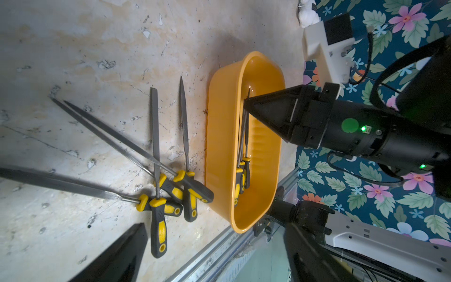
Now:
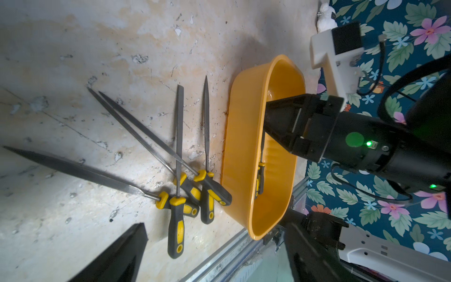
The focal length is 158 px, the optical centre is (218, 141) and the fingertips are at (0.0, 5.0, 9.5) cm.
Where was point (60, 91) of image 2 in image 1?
[21, 103]
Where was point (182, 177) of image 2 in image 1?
[162, 178]
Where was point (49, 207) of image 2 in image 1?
[20, 219]
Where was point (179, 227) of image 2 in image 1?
[160, 227]
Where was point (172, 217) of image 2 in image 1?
[153, 218]
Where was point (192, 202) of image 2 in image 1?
[175, 201]
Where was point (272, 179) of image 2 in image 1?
[258, 173]
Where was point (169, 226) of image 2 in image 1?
[151, 227]
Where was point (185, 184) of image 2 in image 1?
[166, 185]
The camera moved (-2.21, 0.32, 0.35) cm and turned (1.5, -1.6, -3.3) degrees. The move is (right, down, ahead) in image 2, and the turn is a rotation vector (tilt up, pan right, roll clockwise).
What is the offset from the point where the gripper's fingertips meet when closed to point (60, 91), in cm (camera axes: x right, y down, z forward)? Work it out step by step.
Same point in image 1: (21, 103)
Lens distortion: small
Without the rotation = (21, 103) rotated by (-1.5, 1.6, 3.3) degrees = (35, 98)
Parallax in x = 35 − 60 = -25 px
Pixels from centre = 35 − 218 = -183 px
Depth = (focal length × move right − pixels from centre × move ahead) / parallax = (158 × (-2.21) − (-183) × 0.35) / (-25) = (-349.18 − (-64.05)) / (-25) = -285.13 / (-25) = 11.4 cm
Right of the camera = (x − centre x) × depth / focal length = (60 − 218) × 11.4 / 158 = -11.4 cm
Down from the camera = (y − centre y) × depth / focal length = (91 − 141) × 11.4 / 158 = -3.6 cm
From the fingertips = (right, down, depth) − fingertips = (-11.4, -3.6, 11.4) − (0.0, 5.0, 9.5) = (-11.4, -8.6, 1.9) cm
Between the fingers? no
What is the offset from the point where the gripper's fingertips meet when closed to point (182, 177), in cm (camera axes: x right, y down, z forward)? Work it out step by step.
Same point in image 1: (162, 178)
Lens distortion: small
Without the rotation = (162, 178) rotated by (-1.5, 1.6, 3.3) degrees = (164, 179)
Parallax in x = 164 − 182 = -18 px
Pixels from centre = 164 − 218 = -54 px
Depth = (focal length × move right − pixels from centre × move ahead) / parallax = (158 × (-2.21) − (-54) × 0.35) / (-18) = (-349.18 − (-18.9)) / (-18) = -330.28 / (-18) = 18.3 cm
Right of the camera ≈ -4.1 cm
Down from the camera ≈ 3.8 cm
From the fingertips = (right, down, depth) − fingertips = (-4.1, 3.8, 18.3) − (0.0, 5.0, 9.5) = (-4.1, -1.2, 8.8) cm
Between the fingers? no
